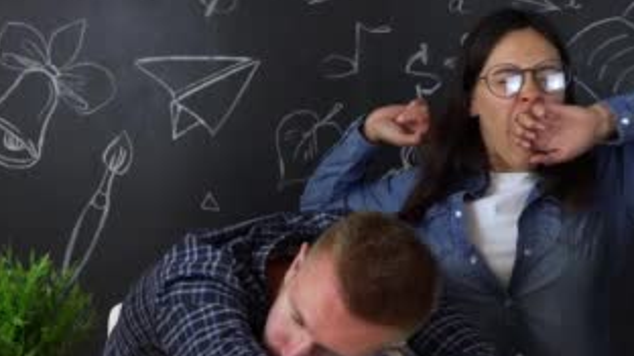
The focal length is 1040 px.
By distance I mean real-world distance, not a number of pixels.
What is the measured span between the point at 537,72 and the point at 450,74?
0.87m

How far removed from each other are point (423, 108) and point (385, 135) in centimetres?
12

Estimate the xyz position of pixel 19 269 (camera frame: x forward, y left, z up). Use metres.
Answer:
(1.71, 0.48, -0.15)

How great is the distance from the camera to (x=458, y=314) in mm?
2038

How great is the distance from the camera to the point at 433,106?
10.7 ft

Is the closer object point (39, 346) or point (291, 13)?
point (39, 346)

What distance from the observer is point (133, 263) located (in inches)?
133

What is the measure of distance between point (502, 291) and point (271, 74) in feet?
3.88

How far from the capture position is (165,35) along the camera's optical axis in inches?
133

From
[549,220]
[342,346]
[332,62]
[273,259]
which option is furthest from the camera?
[332,62]

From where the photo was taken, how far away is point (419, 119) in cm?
257

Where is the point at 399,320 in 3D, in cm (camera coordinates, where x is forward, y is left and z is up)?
(157, -12, -21)

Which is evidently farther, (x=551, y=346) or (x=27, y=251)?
(x=27, y=251)

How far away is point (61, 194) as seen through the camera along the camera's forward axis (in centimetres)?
337

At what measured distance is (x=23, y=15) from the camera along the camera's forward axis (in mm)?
3377

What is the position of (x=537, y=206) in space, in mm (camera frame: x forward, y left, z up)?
(2494, -534, -69)

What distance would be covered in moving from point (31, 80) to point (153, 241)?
64 centimetres

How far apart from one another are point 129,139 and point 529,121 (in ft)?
4.98

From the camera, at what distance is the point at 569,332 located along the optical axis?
2536mm

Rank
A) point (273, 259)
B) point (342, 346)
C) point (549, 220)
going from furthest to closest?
point (549, 220), point (273, 259), point (342, 346)

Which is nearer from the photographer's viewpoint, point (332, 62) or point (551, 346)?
point (551, 346)

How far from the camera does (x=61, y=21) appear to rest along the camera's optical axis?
11.1 ft

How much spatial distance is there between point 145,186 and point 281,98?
52 centimetres
